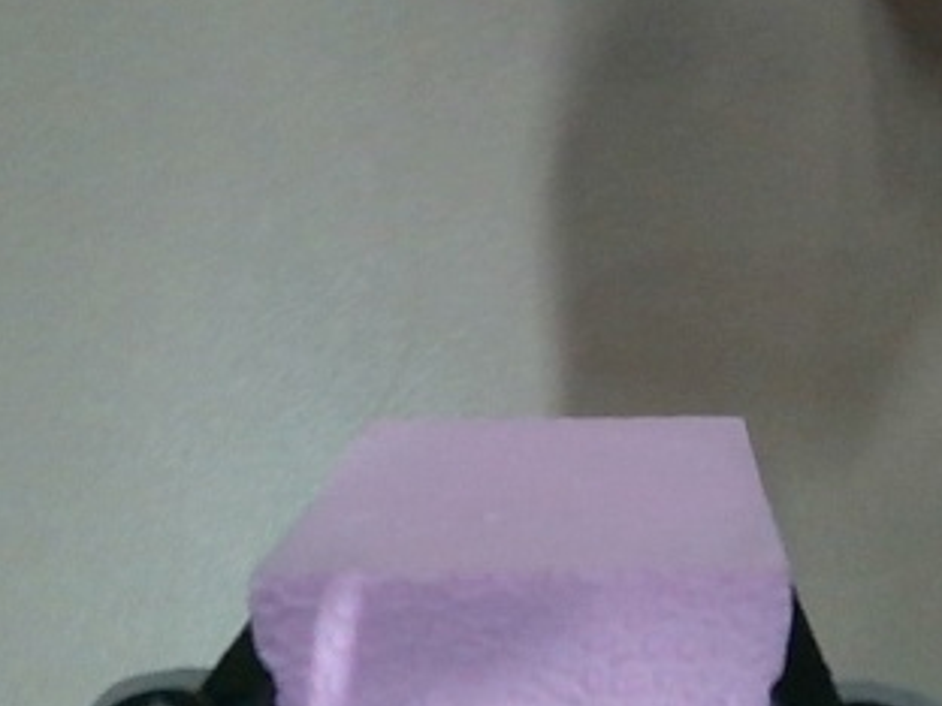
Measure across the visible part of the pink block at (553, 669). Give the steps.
Actual span ~ 5.2 cm
Edge pixels: (273, 672), (777, 668)
Apparent span = sqrt((777 - 273)**2 + (672 - 668)**2) = 504 px
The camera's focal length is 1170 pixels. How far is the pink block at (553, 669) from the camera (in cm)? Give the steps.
Depth = focal length * actual span / apparent span = 1170 * 5.2 / 504 = 12.1 cm
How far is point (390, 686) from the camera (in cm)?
12.0
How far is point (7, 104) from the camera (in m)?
0.239
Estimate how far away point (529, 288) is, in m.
0.237
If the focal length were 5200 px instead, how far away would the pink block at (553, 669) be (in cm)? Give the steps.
Depth = focal length * actual span / apparent span = 5200 * 5.2 / 504 = 53.7 cm
